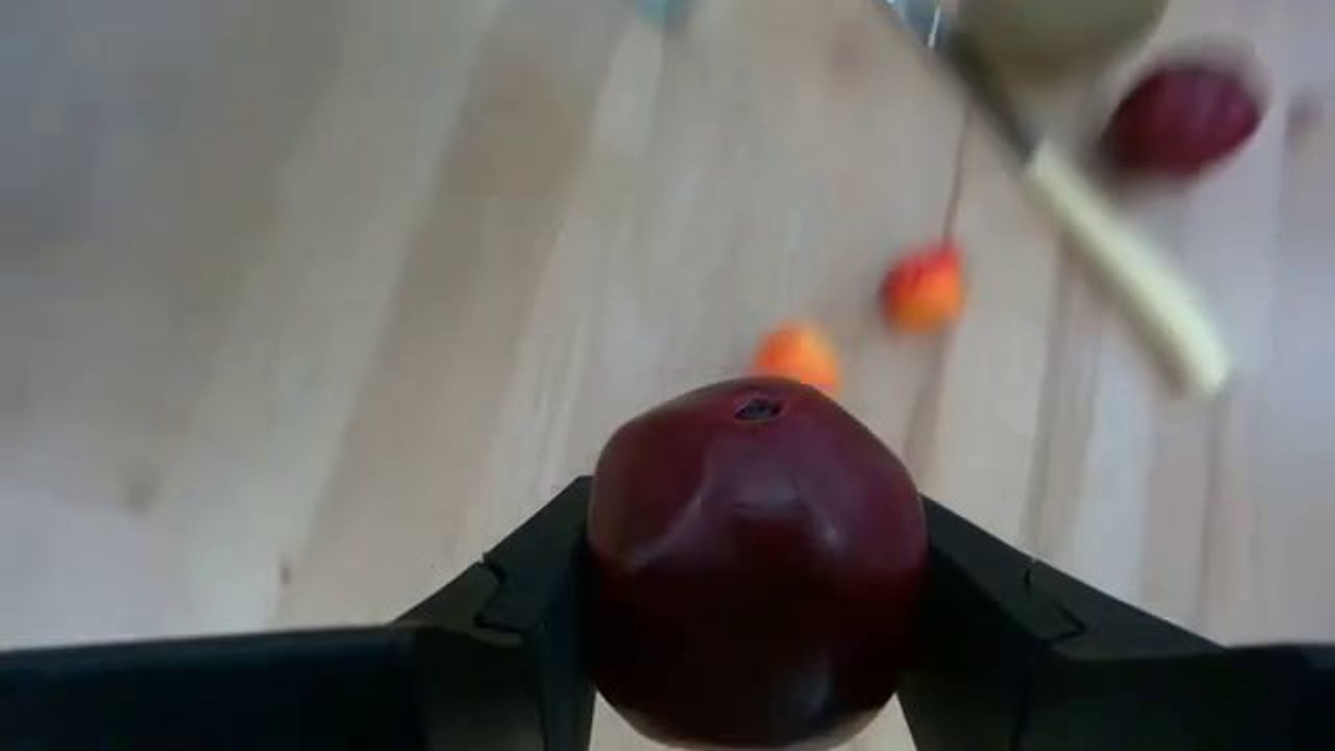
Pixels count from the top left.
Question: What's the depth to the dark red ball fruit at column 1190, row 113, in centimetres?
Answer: 23.9 centimetres.

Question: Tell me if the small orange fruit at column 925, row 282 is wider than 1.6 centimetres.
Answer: Yes.

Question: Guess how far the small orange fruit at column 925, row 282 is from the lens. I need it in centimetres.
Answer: 23.3 centimetres.

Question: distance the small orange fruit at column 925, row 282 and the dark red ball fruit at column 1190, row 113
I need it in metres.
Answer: 0.116 metres.

